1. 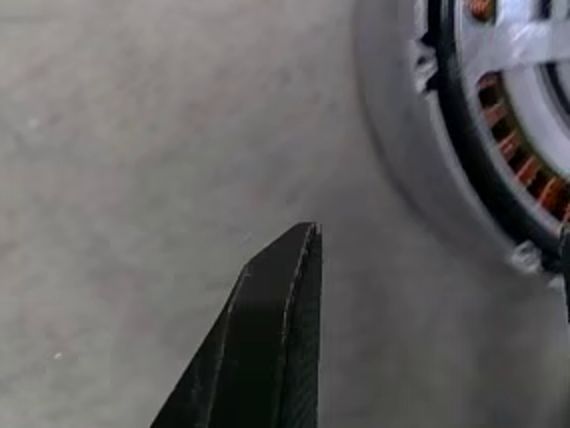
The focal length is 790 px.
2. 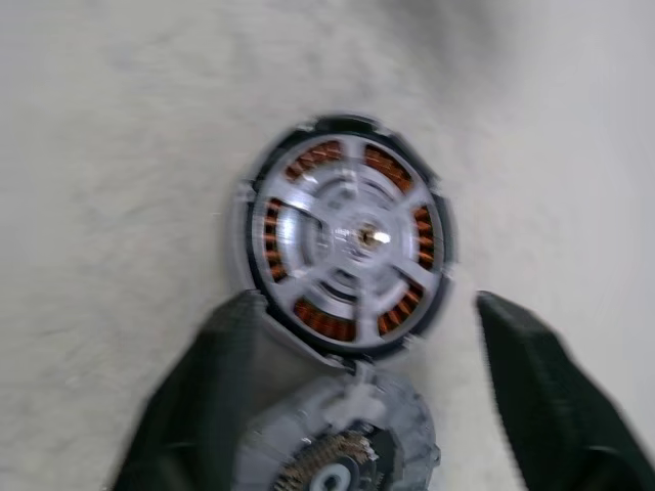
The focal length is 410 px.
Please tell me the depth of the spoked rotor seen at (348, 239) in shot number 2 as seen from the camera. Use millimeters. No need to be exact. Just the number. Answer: 139
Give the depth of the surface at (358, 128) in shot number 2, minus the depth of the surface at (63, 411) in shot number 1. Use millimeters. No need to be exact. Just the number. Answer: 26
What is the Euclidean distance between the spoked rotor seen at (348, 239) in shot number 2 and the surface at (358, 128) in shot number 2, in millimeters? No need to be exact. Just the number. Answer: 43
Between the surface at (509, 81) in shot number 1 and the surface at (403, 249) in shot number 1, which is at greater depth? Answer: surface at (403, 249) in shot number 1
